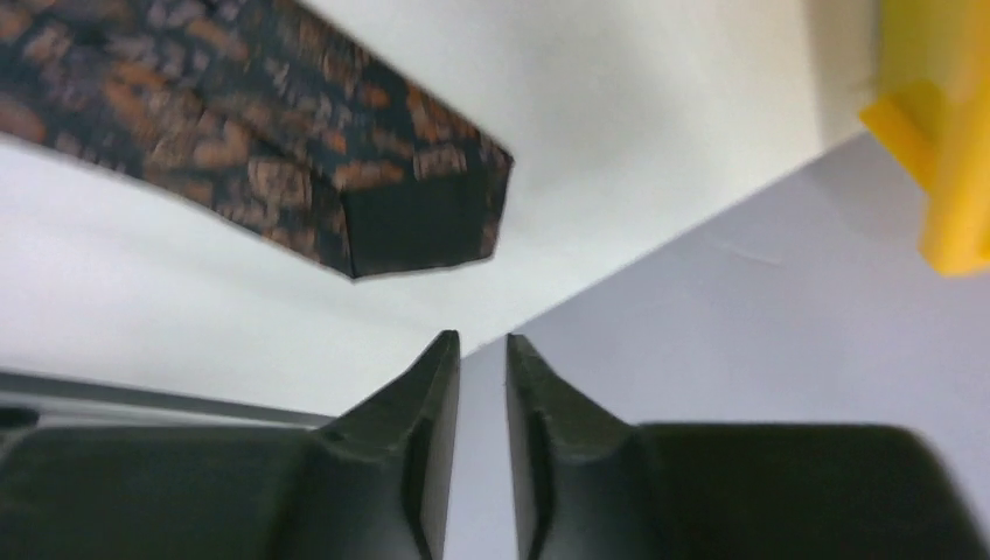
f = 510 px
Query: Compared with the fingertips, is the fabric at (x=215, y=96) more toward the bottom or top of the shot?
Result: The fabric at (x=215, y=96) is closer to the top edge than the fingertips.
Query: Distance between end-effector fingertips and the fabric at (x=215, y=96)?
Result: It's 9.4 cm.
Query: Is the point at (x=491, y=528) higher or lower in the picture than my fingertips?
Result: The point at (x=491, y=528) is lower in the picture.
